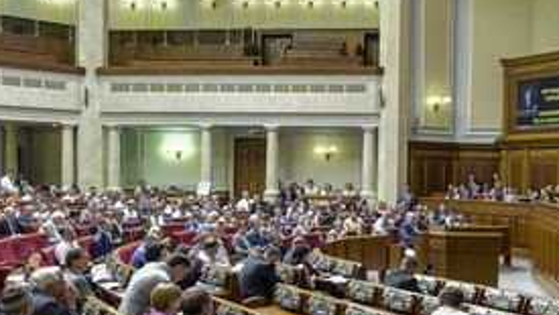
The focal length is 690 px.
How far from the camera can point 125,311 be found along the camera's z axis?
5249mm

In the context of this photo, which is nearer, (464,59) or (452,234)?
(452,234)

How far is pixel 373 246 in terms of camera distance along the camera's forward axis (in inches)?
445

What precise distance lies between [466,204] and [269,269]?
33.5 feet

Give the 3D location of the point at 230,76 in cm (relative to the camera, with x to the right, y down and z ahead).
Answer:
(-133, -221, 1847)

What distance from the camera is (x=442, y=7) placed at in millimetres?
18915

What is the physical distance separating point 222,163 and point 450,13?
8.32 metres

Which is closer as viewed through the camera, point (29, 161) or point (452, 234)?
point (452, 234)

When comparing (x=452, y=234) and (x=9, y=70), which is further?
(x=9, y=70)

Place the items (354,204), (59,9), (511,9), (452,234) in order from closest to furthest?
(452,234) → (354,204) → (511,9) → (59,9)

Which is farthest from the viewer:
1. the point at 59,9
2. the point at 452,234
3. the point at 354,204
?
the point at 59,9

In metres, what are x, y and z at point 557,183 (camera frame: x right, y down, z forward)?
(6.15, 0.54, 16.22)

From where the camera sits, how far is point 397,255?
11735 mm

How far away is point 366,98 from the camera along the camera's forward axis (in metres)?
18.3

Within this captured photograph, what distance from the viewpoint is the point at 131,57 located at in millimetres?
21394

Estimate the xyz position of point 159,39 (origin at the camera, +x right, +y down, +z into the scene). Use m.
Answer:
(-4.17, -4.09, 23.40)

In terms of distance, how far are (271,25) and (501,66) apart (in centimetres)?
800

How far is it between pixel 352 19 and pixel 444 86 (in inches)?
221

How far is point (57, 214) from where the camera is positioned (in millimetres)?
10253

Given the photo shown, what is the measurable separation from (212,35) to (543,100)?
1119 centimetres

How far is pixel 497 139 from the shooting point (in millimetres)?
18551

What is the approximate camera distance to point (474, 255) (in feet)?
33.0

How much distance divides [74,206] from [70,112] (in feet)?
15.3
